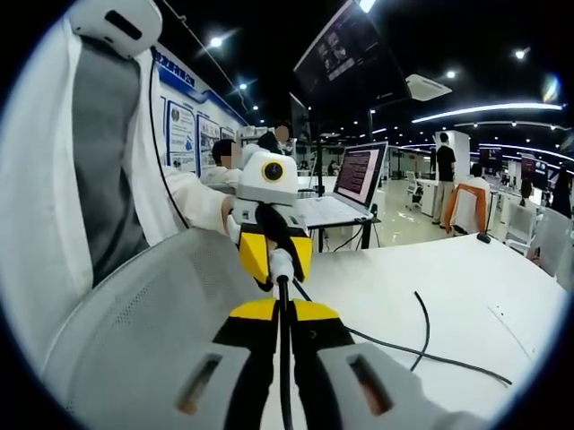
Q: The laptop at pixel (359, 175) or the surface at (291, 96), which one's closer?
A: the laptop at pixel (359, 175)
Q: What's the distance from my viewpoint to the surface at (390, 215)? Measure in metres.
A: 3.446 m
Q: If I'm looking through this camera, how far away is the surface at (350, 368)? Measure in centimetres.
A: 4.4 cm
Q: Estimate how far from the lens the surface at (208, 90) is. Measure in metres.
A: 2.452 m
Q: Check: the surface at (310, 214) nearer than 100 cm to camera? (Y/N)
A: Y
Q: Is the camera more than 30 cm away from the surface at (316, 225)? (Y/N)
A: Y
